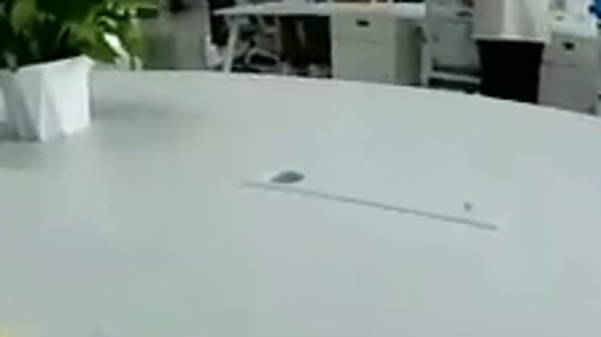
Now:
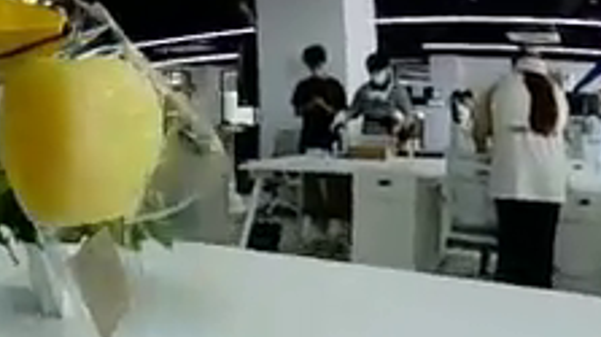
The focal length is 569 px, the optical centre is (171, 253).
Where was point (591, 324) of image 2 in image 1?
[586, 138]
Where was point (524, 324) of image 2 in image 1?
[517, 133]
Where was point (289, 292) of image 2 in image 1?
[274, 102]
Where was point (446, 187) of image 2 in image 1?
[426, 27]
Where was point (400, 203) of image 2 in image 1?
[379, 43]
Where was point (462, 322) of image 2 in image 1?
[450, 124]
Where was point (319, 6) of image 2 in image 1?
out of view
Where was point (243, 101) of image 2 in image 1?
out of view
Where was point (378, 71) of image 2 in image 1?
out of view
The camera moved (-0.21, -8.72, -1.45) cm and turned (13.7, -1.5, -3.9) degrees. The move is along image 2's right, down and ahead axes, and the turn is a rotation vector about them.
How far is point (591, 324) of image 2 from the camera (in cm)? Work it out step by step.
In image 1: (586, 138)
Lens distortion: too large to triangulate
Depth ~ 74.5 cm
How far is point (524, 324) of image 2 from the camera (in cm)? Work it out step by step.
In image 1: (517, 133)
Lens distortion: too large to triangulate
Depth ~ 78.4 cm
